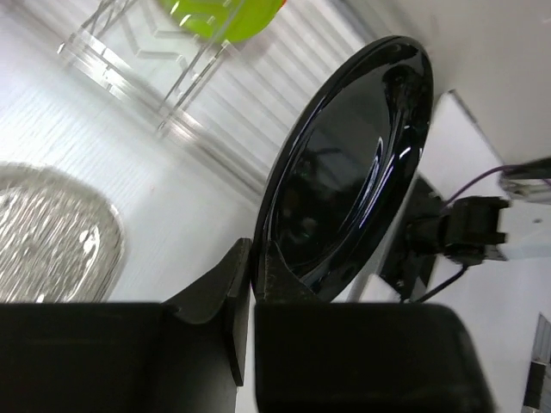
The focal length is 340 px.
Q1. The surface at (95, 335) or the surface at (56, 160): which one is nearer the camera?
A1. surface at (95, 335)

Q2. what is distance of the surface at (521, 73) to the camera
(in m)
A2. 0.559

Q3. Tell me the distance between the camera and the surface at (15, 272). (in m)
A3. 0.290

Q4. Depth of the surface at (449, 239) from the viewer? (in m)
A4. 0.452

